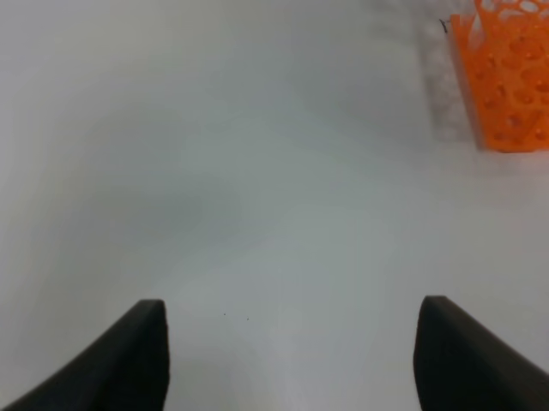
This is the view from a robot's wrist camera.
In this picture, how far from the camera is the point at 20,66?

roughly 44.0 cm

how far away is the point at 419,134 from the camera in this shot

roughly 43.1 cm

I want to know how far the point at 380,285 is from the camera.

roughly 36.5 cm

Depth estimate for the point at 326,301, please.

roughly 35.8 cm

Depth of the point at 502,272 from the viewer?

roughly 37.1 cm

